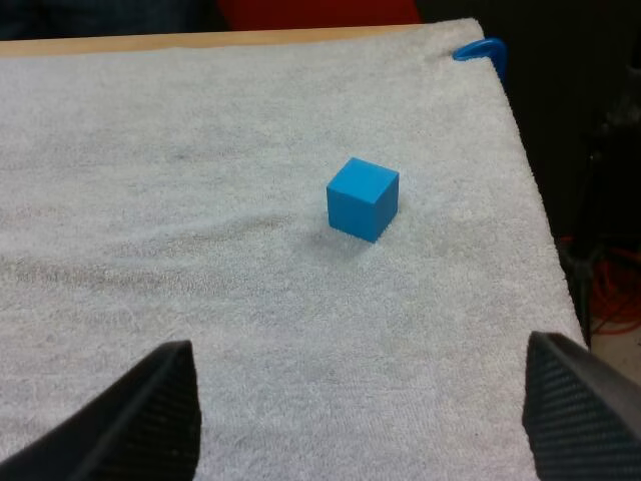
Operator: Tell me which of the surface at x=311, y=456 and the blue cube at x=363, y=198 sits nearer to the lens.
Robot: surface at x=311, y=456
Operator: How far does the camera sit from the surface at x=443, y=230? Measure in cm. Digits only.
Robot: 44.5
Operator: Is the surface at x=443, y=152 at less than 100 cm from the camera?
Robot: Yep.
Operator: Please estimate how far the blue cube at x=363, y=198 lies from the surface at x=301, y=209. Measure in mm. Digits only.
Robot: 66
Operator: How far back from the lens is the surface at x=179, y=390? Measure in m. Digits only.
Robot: 0.104
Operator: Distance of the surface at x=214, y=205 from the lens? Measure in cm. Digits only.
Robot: 47.5
